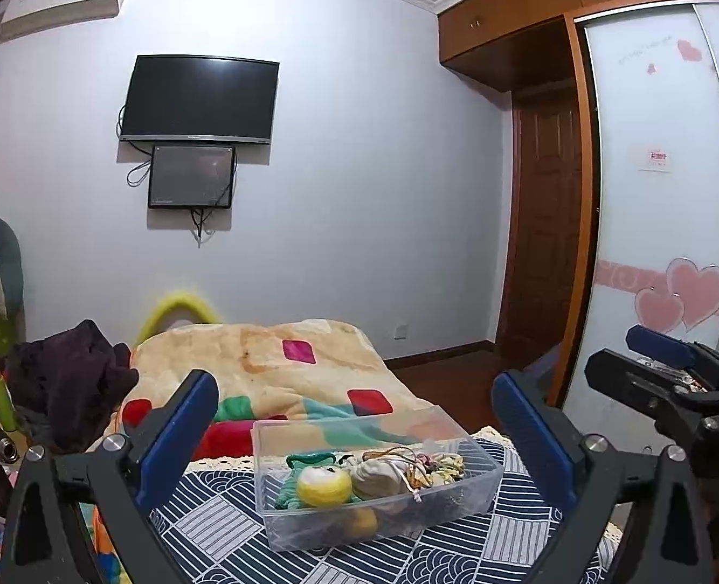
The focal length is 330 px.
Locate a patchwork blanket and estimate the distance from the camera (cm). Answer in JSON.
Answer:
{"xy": [275, 361], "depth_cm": 79.9}

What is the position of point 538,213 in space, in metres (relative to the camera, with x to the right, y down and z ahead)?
(1.231, -0.532, 1.999)

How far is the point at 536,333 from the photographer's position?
6.781 feet

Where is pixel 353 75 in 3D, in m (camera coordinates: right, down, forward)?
(-0.029, -1.199, 1.561)

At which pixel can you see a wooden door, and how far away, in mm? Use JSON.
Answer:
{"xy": [544, 231], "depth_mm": 1966}

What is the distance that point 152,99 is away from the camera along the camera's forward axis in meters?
1.090

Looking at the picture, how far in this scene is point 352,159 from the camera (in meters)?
1.683

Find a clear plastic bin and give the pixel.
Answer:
(463, 495)

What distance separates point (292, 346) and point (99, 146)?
4.340ft

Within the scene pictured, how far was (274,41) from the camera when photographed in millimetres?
1319

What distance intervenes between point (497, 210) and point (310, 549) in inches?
96.89

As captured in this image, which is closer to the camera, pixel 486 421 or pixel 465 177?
pixel 486 421

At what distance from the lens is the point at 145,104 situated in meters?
1.081

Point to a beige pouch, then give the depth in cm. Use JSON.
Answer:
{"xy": [375, 475], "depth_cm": 28.3}

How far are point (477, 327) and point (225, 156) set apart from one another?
2090mm

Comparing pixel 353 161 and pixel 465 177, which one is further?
pixel 465 177

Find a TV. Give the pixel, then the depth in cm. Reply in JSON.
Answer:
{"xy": [199, 100], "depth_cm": 119.4}

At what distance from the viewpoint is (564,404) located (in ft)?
4.203

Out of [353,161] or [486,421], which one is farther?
[353,161]

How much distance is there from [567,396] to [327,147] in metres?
1.717

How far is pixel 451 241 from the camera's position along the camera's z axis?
2.126 meters

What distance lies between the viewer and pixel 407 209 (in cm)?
190.9
